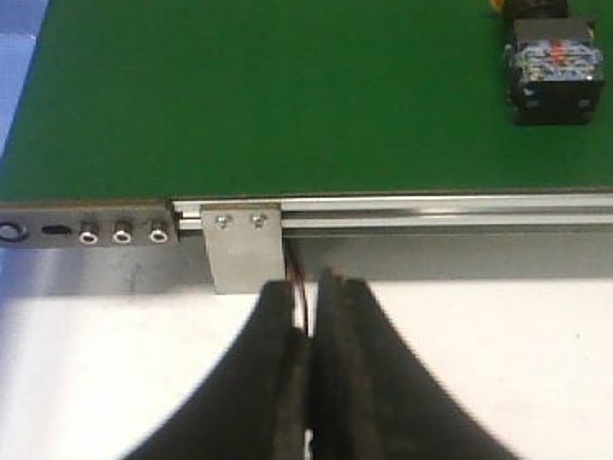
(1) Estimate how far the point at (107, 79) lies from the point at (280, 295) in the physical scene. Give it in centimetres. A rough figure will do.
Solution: 28
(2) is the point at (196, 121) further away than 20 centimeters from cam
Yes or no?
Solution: yes
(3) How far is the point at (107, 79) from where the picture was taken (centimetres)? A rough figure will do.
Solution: 37
